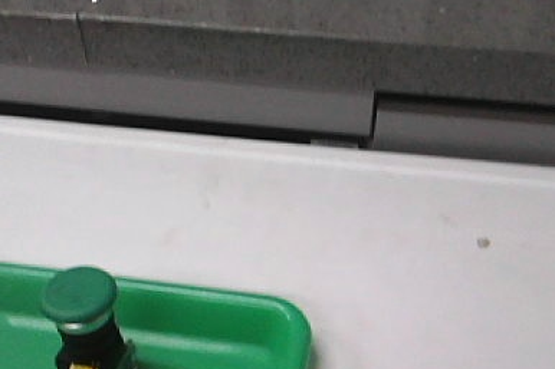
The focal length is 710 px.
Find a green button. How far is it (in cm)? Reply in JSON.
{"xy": [81, 295], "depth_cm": 35.4}
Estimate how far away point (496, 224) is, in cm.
50.0
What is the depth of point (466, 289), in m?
0.457
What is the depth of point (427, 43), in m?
0.488
